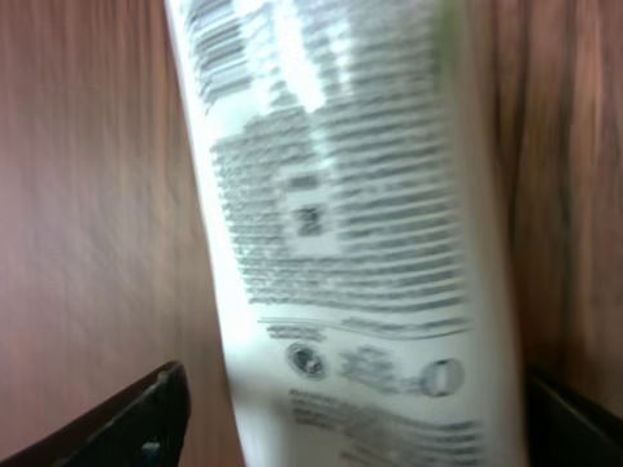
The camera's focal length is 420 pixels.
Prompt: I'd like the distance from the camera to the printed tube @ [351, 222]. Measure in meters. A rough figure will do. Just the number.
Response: 0.08

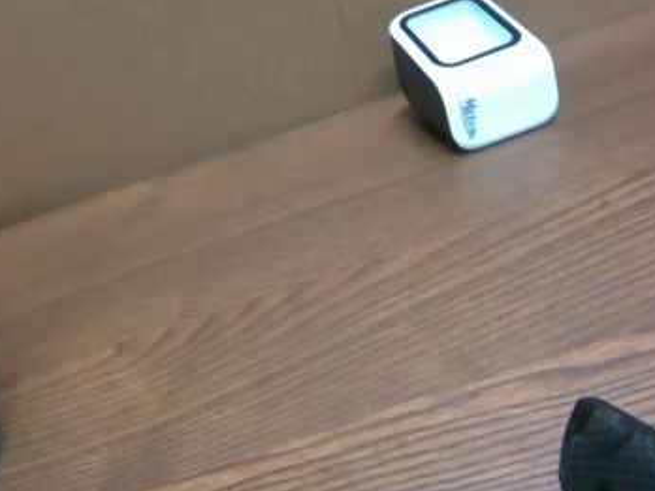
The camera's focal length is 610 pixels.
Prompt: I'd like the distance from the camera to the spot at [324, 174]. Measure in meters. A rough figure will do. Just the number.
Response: 0.53

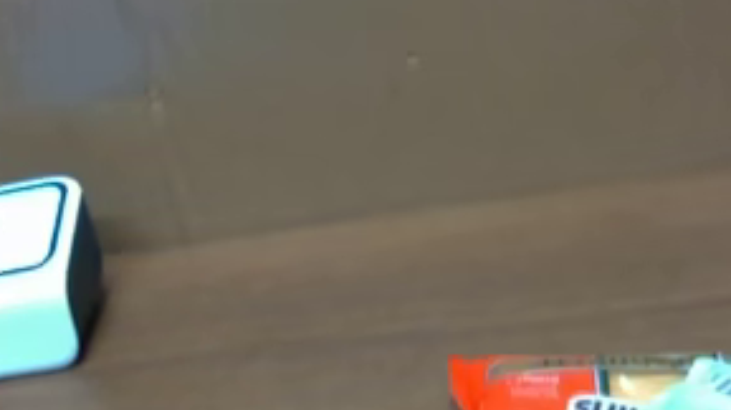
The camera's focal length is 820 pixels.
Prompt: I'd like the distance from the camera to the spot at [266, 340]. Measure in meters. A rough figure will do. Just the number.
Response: 0.51

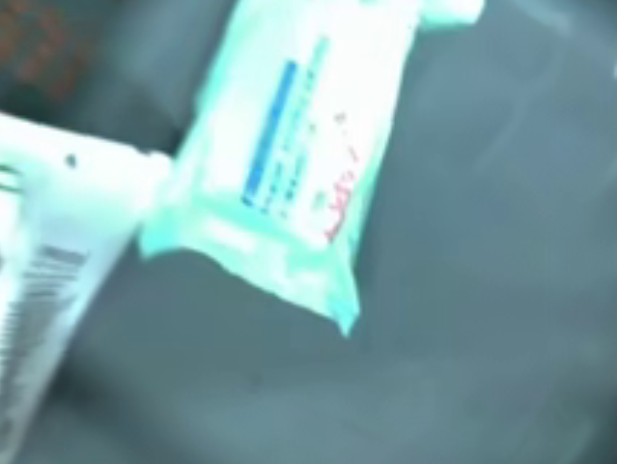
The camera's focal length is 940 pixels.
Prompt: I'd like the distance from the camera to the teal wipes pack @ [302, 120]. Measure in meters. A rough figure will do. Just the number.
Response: 0.30

